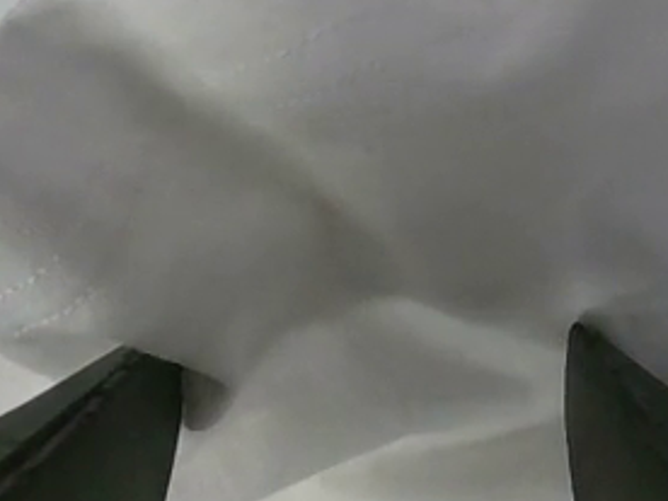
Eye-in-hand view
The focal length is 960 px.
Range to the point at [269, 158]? Approx. 14.5 cm.
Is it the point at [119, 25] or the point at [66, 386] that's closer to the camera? The point at [66, 386].
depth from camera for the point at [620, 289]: Approx. 13.8 cm.
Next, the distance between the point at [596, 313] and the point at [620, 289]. Approx. 0.6 cm.
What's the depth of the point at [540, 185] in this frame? Approx. 13.4 cm.
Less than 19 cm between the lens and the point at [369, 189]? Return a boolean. True
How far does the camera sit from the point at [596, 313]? Approx. 14.2 cm.
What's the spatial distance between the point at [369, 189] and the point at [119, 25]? Approx. 4.4 cm.
